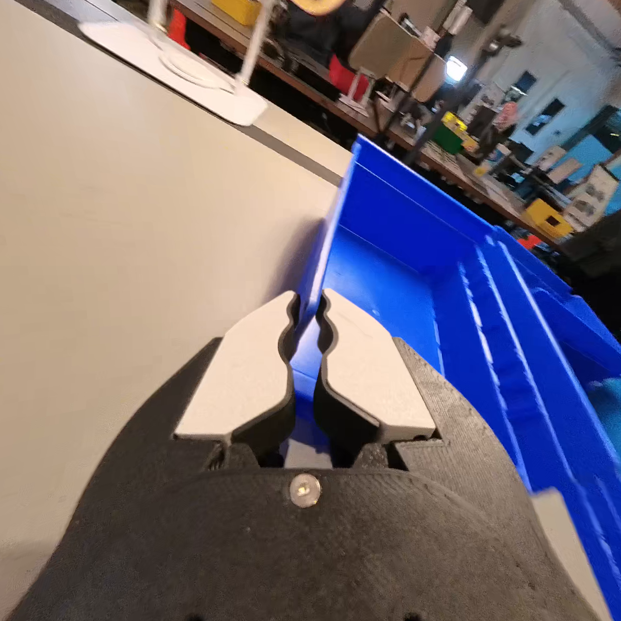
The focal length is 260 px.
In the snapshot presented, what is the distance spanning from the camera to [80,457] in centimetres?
12.8

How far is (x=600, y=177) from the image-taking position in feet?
6.516

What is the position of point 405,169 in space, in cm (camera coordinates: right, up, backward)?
(11.5, 16.9, -31.3)

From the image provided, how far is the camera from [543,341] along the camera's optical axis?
22.6 centimetres

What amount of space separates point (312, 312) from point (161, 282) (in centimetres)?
13.8

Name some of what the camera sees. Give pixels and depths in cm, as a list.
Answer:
- blue bin (420, 242): 36.6 cm

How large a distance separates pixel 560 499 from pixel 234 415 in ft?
1.238

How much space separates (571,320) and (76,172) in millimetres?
647

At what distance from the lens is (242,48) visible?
123.5 cm

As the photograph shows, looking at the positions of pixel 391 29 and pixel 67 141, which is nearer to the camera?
pixel 67 141

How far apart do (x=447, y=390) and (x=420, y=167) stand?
6.347 feet

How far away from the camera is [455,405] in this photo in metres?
0.070

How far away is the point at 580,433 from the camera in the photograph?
0.176m

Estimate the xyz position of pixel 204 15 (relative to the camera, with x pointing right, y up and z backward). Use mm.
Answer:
(-490, 1368, -1209)

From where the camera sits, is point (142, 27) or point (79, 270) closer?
point (79, 270)

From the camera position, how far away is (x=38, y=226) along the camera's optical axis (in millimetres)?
181

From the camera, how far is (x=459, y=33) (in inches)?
151.55

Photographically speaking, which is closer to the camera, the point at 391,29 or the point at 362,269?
the point at 362,269
